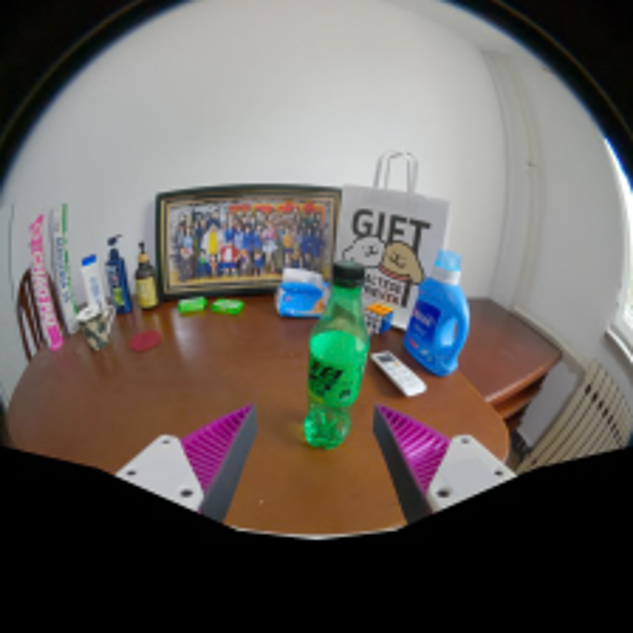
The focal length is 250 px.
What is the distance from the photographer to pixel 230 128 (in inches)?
23.44

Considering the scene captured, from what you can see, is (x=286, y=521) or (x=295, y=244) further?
(x=295, y=244)

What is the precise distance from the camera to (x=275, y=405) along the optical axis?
378 millimetres

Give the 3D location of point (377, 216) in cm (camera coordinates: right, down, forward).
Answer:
(15.5, -25.5, 58.5)

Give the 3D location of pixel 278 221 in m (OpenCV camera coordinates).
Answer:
(-0.121, -0.296, 0.736)

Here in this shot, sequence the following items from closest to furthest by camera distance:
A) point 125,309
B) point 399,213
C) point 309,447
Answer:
1. point 309,447
2. point 399,213
3. point 125,309

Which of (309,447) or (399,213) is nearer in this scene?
(309,447)

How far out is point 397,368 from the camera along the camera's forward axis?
1.492ft

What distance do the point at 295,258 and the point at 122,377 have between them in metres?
0.607

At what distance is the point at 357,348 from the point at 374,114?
917 mm

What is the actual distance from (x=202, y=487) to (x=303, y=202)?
2.622 feet

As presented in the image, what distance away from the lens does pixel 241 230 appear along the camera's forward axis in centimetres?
71.2

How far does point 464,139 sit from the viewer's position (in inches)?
30.31

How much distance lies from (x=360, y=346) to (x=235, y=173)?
728 millimetres

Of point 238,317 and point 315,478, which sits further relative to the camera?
point 238,317

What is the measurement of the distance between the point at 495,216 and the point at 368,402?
1.260 meters

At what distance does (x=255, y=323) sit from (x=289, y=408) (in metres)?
0.297

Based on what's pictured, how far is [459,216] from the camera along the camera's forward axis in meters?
0.935

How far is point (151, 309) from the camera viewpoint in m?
0.642

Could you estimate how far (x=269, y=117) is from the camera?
0.611m

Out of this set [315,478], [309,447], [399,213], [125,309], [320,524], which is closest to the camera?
[320,524]

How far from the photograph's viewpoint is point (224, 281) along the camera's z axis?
74.1 cm

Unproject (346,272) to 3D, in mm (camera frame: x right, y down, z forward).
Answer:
(26, -38, 215)
